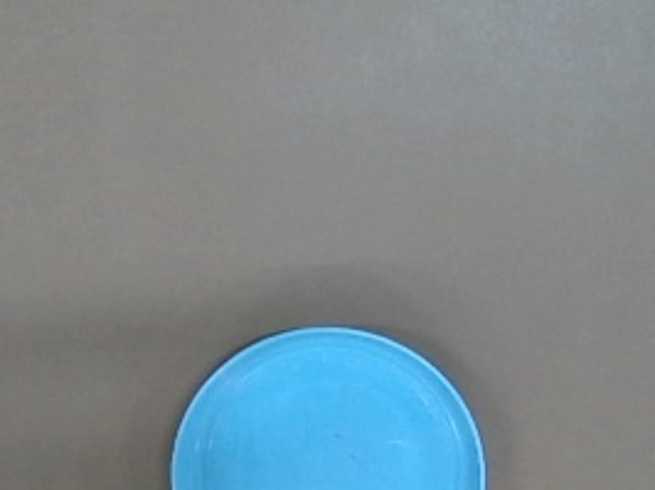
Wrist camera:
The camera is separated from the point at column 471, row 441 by 59.0 centimeters.
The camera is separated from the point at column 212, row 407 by 59.8 centimeters.
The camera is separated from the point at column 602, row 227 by 59.6 centimeters.
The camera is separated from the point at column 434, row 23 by 58.7 centimeters.
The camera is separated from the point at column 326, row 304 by 60.5 centimeters.
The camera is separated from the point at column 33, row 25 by 59.3 centimeters.
